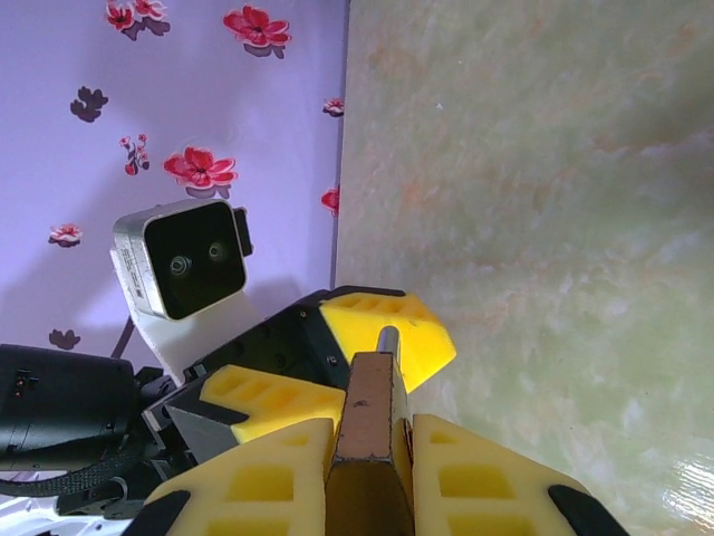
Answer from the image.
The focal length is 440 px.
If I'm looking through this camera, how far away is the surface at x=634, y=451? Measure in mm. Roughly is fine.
235
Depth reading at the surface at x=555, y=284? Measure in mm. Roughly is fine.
293
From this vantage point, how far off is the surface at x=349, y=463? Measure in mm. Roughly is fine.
65
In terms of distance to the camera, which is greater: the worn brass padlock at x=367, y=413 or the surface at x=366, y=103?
surface at x=366, y=103
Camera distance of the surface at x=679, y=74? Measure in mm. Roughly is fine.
224
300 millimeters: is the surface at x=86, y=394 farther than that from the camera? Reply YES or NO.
NO
